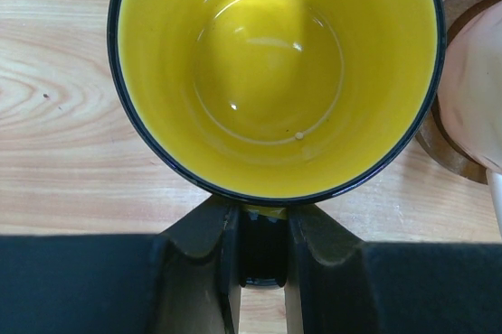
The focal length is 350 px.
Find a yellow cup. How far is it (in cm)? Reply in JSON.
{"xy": [277, 41], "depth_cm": 14.9}
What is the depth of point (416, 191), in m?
0.20
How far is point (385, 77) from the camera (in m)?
0.12
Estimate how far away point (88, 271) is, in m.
0.03
